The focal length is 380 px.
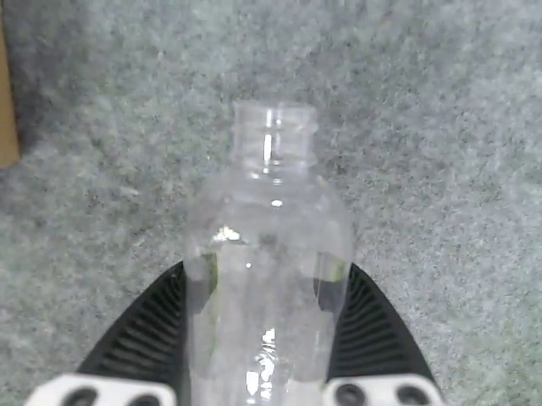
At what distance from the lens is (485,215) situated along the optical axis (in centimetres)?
18.2

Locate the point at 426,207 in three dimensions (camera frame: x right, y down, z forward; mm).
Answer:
(68, 2, 176)

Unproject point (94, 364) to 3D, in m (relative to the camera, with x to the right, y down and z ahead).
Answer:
(-0.039, 0.034, 0.081)

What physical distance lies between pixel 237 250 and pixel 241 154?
1.46 inches

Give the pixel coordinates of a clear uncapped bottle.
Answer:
(266, 237)

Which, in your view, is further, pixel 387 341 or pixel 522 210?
pixel 522 210

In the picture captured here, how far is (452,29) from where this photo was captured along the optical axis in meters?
0.16

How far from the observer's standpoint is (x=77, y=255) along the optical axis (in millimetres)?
153

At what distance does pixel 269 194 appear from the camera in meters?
0.14

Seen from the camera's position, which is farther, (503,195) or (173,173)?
(503,195)

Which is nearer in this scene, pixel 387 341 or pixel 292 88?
pixel 387 341

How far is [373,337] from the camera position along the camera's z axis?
9.5cm

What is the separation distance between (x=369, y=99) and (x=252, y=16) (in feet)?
0.19

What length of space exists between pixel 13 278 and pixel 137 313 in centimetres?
8.5

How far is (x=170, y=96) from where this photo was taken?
147 millimetres

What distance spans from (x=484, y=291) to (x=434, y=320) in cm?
2.9

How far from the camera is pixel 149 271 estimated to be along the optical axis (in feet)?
0.52

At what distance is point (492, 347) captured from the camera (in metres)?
0.20
